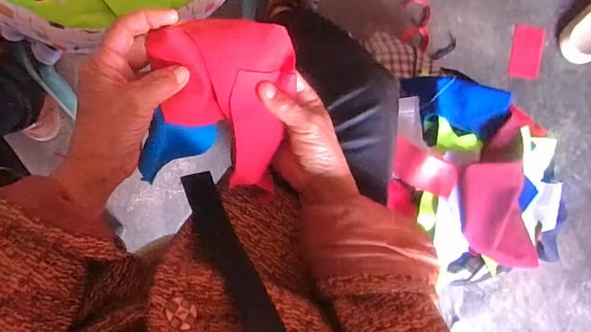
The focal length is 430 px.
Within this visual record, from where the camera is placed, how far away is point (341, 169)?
406mm

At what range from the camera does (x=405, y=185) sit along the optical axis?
25.32 inches

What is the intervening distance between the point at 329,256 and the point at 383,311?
59mm

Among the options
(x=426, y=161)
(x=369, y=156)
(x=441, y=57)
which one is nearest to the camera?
(x=369, y=156)

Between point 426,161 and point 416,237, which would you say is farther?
point 426,161

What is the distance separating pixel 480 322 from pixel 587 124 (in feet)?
1.47

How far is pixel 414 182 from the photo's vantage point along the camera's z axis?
0.64m

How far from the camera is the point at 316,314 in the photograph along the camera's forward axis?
0.36m

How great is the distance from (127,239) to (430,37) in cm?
70.1

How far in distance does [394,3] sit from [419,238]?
614mm

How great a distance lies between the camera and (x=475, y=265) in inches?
26.21

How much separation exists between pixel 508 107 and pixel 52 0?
59.9 cm

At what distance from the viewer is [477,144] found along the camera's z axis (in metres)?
0.66

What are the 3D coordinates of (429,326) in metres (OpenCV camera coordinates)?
(0.105, 0.130, 0.365)

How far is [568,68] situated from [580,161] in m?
0.19

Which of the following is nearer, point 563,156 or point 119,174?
point 119,174

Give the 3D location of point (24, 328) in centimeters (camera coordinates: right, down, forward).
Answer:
(-19.0, 11.4, 27.2)

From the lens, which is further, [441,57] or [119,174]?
[441,57]

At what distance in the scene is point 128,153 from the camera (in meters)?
0.30

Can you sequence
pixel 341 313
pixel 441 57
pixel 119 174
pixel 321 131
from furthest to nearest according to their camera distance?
pixel 441 57 > pixel 321 131 > pixel 341 313 > pixel 119 174

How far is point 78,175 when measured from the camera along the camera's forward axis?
0.28 metres

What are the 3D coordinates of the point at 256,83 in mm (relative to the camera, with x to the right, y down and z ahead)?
(-37, -72, 381)

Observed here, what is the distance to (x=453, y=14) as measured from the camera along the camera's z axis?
0.92 m
